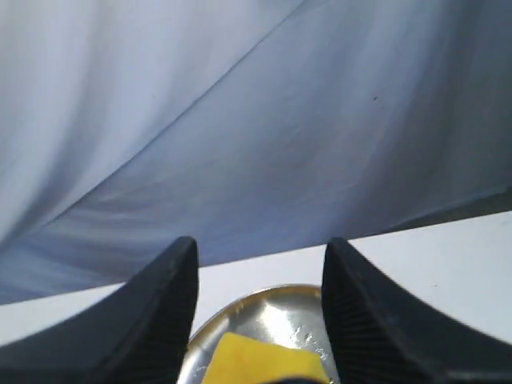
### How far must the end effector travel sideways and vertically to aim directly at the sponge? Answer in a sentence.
The lateral and vertical move bringing the gripper in line with the sponge is 0 inches right and 8 inches down.

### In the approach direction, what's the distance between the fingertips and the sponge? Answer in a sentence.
The gripper's remaining advance to be level with the sponge is 7 inches.

